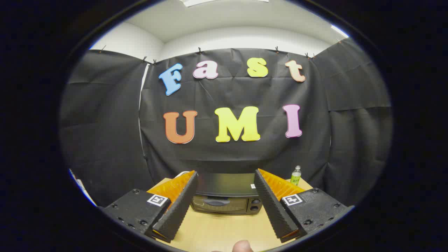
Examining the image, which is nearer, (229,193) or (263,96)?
(229,193)

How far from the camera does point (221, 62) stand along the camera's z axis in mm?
882

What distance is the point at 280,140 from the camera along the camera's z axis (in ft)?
2.69

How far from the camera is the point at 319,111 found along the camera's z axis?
78.5 centimetres

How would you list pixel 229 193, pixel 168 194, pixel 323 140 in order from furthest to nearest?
pixel 323 140, pixel 229 193, pixel 168 194

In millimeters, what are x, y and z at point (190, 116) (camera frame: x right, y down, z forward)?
(-295, -110, 881)

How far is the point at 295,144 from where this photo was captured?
822mm

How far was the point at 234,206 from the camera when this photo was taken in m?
0.37

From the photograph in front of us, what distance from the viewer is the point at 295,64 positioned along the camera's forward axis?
80.4 centimetres

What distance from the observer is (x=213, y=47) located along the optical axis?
0.88 metres

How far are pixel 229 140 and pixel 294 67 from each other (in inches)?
40.42

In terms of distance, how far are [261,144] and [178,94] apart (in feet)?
2.83

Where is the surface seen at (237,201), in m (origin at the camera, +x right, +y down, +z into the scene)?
(0.043, 0.350, 0.373)

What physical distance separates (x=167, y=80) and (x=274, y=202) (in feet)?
3.99

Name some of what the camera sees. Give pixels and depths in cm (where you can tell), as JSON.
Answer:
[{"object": "dark toaster oven", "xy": [226, 197], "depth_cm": 38.3}, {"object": "small green-labelled bottle", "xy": [296, 176], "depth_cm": 53.4}, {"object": "wooden table", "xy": [217, 229]}]

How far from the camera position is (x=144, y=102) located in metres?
0.88

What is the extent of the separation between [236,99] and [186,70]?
0.61m

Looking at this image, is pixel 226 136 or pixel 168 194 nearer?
pixel 168 194
